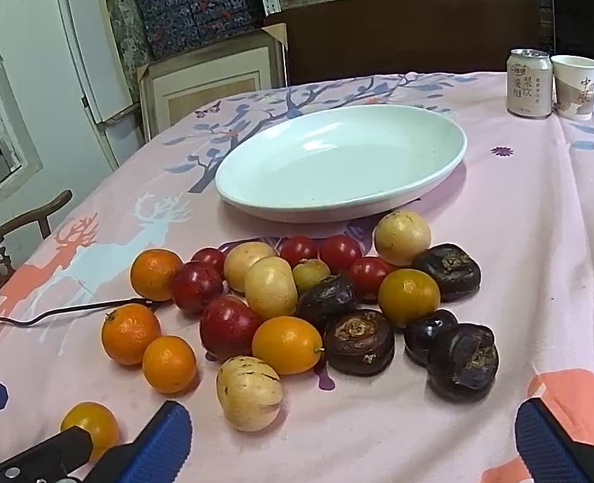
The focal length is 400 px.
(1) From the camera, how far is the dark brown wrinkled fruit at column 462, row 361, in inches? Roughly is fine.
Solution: 7 in.
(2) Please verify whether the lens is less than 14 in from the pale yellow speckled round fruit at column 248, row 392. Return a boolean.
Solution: True
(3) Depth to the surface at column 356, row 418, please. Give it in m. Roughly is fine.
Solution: 0.20 m.
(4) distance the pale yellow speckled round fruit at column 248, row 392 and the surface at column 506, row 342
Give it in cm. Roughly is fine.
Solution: 15 cm.
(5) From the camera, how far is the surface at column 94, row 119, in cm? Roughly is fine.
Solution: 140 cm.
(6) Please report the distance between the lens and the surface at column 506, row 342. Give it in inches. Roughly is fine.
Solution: 8 in.
